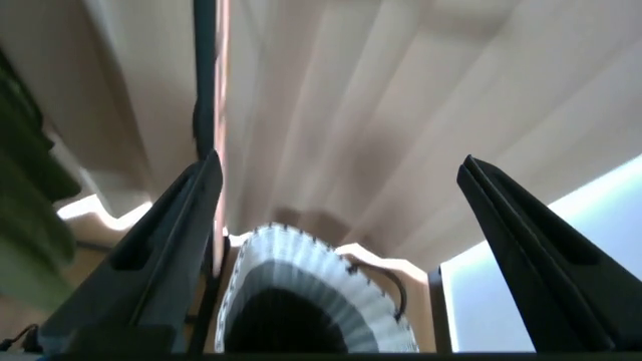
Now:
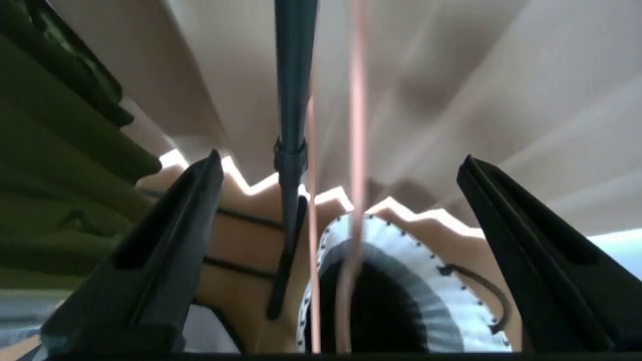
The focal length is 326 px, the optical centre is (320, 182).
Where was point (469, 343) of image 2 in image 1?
[383, 343]
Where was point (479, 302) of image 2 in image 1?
[383, 293]
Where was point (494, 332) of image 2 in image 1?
[397, 320]
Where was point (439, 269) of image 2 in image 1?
[347, 269]
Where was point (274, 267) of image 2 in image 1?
[196, 309]
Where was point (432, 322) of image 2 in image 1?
[352, 337]
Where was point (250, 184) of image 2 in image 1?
hidden
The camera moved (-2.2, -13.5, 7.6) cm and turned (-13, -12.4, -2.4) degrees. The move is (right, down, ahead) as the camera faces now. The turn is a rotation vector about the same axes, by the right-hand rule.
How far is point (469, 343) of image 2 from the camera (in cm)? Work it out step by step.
Match in image 1: (383, 343)
Lens distortion: small
Without the rotation = (383, 343) rotated by (13, 12.4, 2.4) degrees = (447, 270)
Disparity in y = 270 − 343 = -73 px
Pixels from centre = 270 − 182 = 88 px
Depth = (focal length × move down − pixels from centre × move ahead) ÷ disparity = (326 × (-13.5) − 88 × 7.6) ÷ (-73) = (-4401 − 668.8) ÷ (-73) = -5069.8 ÷ (-73) = 69.4 cm
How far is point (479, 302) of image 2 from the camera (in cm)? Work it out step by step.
Match in image 1: (383, 293)
Lens distortion: small
Without the rotation = (383, 293) rotated by (13, 12.4, 2.4) degrees = (452, 223)
Disparity in y = 223 − 302 = -79 px
Pixels from centre = 223 − 182 = 41 px
Depth = (focal length × move down − pixels from centre × move ahead) ÷ disparity = (326 × (-13.5) − 41 × 7.6) ÷ (-79) = (-4401 − 311.6) ÷ (-79) = -4712.6 ÷ (-79) = 59.7 cm
